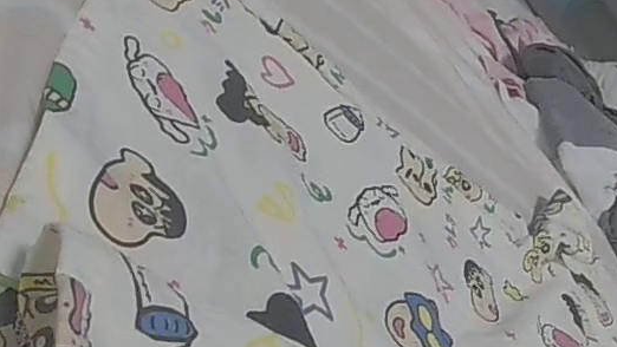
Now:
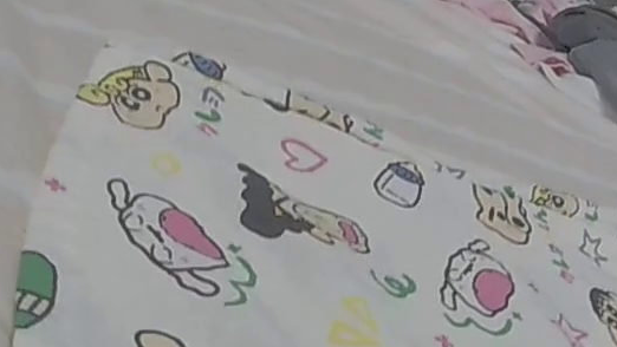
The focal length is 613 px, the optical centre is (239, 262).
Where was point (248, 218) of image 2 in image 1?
[222, 102]
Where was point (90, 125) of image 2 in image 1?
out of view
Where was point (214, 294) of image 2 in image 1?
[184, 143]
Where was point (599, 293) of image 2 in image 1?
[473, 265]
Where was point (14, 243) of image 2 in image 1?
[49, 54]
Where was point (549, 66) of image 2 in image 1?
[505, 85]
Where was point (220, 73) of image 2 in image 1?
out of view
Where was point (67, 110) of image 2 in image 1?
out of view
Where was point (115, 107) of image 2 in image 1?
out of view
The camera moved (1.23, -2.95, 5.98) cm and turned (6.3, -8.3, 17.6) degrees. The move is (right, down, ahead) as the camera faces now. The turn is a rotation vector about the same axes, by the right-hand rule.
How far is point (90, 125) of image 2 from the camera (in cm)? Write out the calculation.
In image 1: out of view, so can't triangulate
Depth by eye ≈ 24.6 cm
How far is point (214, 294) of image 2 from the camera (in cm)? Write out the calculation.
In image 1: (184, 143)
Lens distortion: small
Corrected for the turn = (184, 143) rotated by (-6.3, 8.3, -17.6) degrees = (249, 220)
Disparity in y = 220 − 294 = -74 px
Pixels from centre = 220 − 262 = -42 px
Depth = (focal length × move down − pixels from centre × move ahead) / disparity = (613 × (-2.95) − (-42) × 5.98) / (-74) = (-1808.35 − (-251.16)) / (-74) = -1557.19 / (-74) = 21.0 cm
